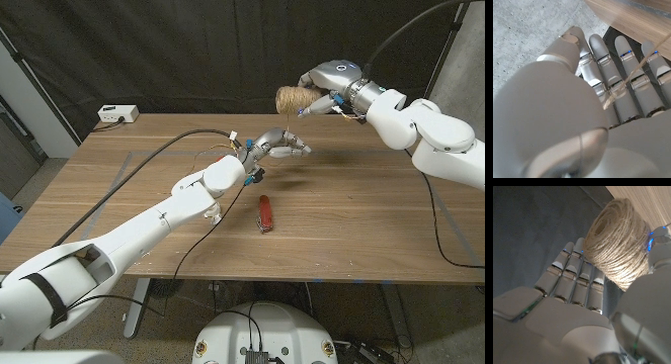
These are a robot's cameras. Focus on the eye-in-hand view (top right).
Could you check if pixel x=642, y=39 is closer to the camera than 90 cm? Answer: Yes
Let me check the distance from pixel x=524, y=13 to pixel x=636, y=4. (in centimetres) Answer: Roughly 53.1 cm
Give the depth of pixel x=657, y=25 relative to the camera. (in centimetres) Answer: Roughly 34.4 cm
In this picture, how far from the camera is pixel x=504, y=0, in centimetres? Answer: Roughly 65.4 cm
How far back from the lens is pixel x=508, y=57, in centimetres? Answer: Roughly 77.2 cm
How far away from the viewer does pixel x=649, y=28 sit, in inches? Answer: Roughly 15.6 in
